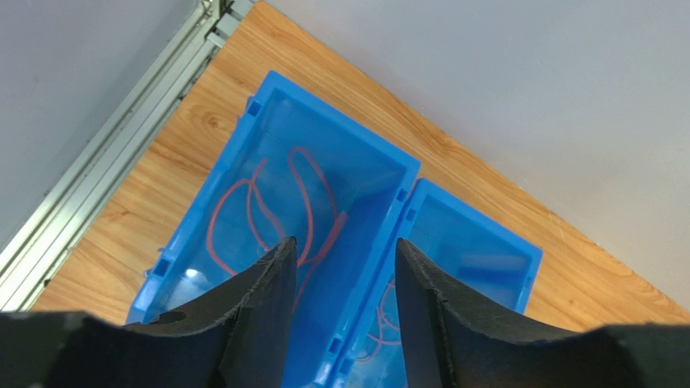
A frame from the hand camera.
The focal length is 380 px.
**What's the range from the camera to the bins near 363,275? (Unit: cm) Leave out the unit.**
31

**Let me know the depth of the surface at 433,188. (Unit: cm) Leave out the unit.**
34

**Between the surface at 147,129 and the surface at 577,32, what's closest to the camera?**
surface at 577,32

**I want to know how far the surface at 275,286 is from the camera. (Unit: cm) Leave out the unit.**
10

